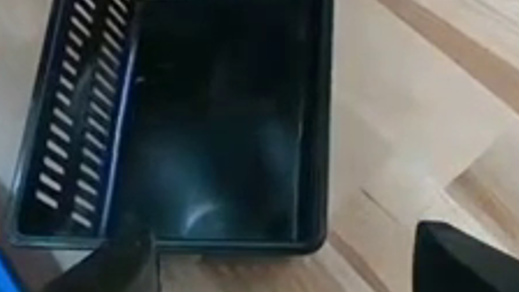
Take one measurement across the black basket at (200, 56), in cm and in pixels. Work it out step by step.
Actual size ≈ 11.3 cm
Edge pixels: (41, 59), (332, 68)
Apparent size = √((332 - 41)² + (68 - 59)²) = 291 px
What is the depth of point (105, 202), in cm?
31.6
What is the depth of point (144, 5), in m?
0.356
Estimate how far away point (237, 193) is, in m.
0.308
